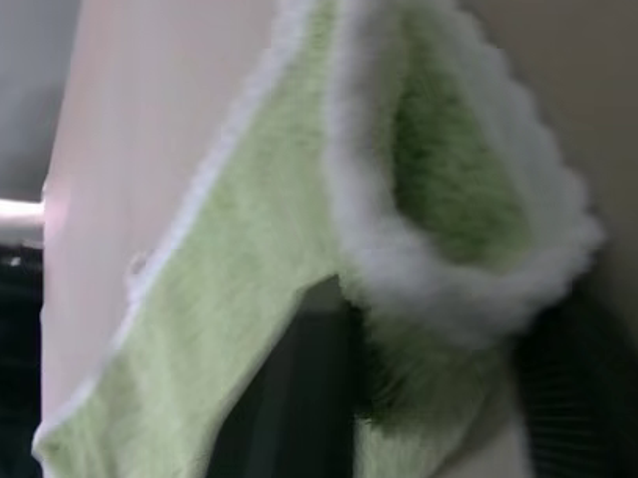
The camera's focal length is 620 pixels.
### Give me the depth of the spot at (373, 135). (in centimeters) A rough figure will do.
The range from the camera to the spot at (373, 135) is 9 cm.

### Give me the depth of the towel near (450, 162). (in centimeters) A rough figure will do.
The range from the camera to the towel near (450, 162) is 9 cm.

### Give me the depth of the spot at (177, 251). (in centimeters) A rough figure will do.
The range from the camera to the spot at (177, 251) is 20 cm.

### Give me the depth of the spot at (453, 112). (in centimeters) A rough figure will do.
The range from the camera to the spot at (453, 112) is 9 cm.

### Give me the depth of the spot at (203, 257). (in centimeters) A rough figure will do.
The range from the camera to the spot at (203, 257) is 18 cm.

### Give me the depth of the spot at (541, 126). (in centimeters) A rough figure will do.
The range from the camera to the spot at (541, 126) is 8 cm.

### Depth of the spot at (118, 381) from the viewer (centimeters)? A rough figure will do.
The spot at (118, 381) has a depth from the camera of 27 cm.

### Depth to the spot at (391, 282), please. (in centimeters) A rough figure will do.
The distance between the lens and the spot at (391, 282) is 8 cm.

